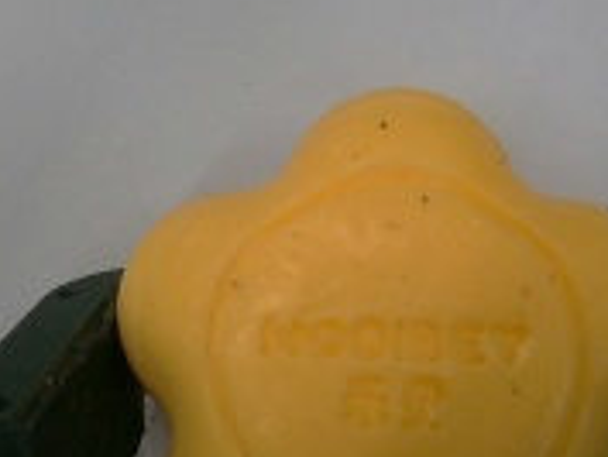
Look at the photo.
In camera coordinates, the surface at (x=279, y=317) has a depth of 0.067 metres.
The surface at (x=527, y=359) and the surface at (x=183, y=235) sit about 0.035 metres from each other.
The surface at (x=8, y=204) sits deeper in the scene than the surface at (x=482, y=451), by 0.058 metres.
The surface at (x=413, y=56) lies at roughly 0.122 metres from the camera.
